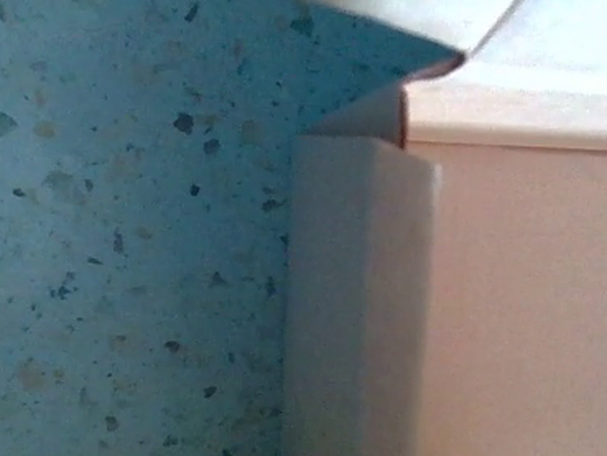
<question>Depth reading at pixel (288, 415)?</question>
<answer>85mm</answer>
<question>the depth at the paper box @ (356, 371)?</question>
<answer>60mm</answer>
<question>Is distance camera to pixel (132, 186) smaller than 51mm?</question>
<answer>no</answer>
<question>Compute the depth of pixel (257, 30) in camera coordinates.</question>
<answer>84mm</answer>
<question>What's the depth of pixel (234, 83) in this frame?</question>
<answer>84mm</answer>
<question>Tell me the distance from the viewpoint to pixel (196, 371).</question>
<answer>89mm</answer>
